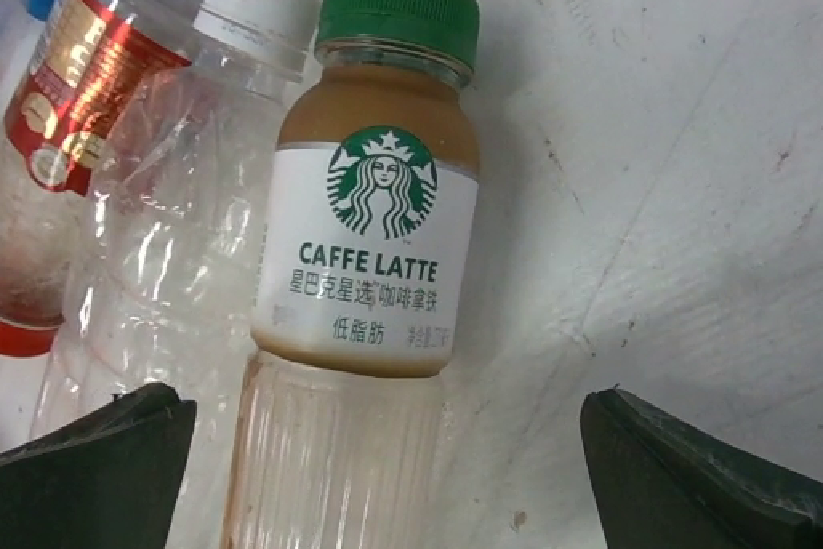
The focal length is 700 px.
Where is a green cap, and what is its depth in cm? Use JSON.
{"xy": [396, 4], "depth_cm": 16.0}
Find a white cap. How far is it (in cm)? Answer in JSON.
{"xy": [260, 12], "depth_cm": 18.1}
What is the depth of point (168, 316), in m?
0.210
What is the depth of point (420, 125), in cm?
15.8
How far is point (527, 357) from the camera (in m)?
0.187
